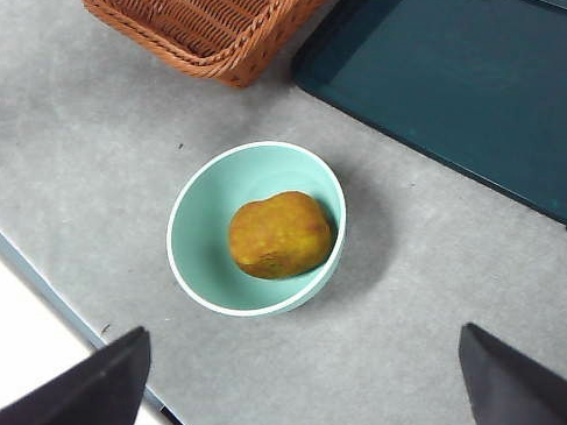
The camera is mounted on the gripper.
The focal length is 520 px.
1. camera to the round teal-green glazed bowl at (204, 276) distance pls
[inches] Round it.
14 in
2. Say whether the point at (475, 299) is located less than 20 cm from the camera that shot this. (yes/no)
no
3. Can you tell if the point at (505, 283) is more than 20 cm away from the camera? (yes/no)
yes
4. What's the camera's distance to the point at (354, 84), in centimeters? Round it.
42 cm
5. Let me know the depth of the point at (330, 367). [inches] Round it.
13 in
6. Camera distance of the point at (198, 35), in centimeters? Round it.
48 cm
